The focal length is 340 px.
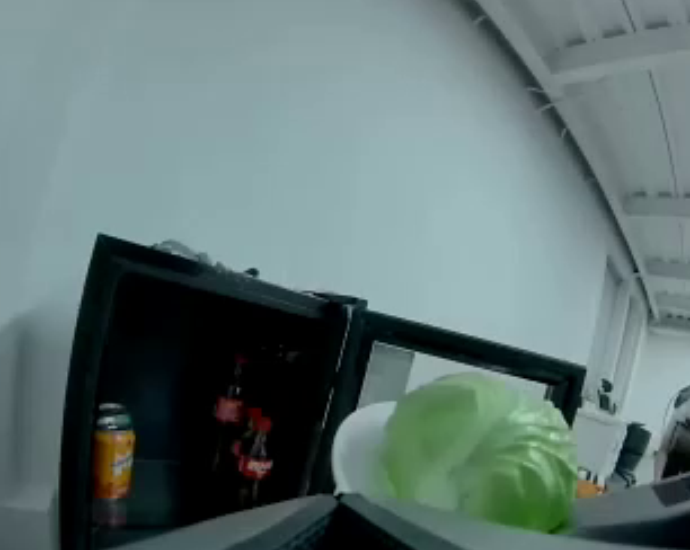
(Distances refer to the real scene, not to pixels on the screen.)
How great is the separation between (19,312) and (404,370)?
2.477 ft

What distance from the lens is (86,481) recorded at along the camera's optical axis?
0.291 meters

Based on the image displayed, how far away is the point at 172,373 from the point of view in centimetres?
57.2

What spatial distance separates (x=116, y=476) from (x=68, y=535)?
108 mm

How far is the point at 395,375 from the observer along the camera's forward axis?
49.6cm

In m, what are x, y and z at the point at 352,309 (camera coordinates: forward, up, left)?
(0.480, -0.049, -0.011)

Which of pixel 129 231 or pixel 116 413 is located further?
pixel 129 231

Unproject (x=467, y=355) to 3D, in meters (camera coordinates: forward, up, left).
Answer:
(0.443, -0.107, -0.169)

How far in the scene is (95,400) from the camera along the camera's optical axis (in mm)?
314

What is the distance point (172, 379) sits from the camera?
57.2 centimetres

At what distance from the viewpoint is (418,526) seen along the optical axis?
0.249ft

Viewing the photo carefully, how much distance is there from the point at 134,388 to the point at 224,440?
0.191 metres

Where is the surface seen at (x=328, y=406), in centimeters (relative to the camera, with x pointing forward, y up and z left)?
(47.5, -19.4, 2.4)

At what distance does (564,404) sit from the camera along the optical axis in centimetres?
43.2

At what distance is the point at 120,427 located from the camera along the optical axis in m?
0.386

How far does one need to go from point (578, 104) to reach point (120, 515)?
311.0 centimetres

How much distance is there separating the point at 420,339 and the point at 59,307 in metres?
0.707

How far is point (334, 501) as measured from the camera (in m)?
0.091

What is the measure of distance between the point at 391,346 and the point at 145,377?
1.448ft
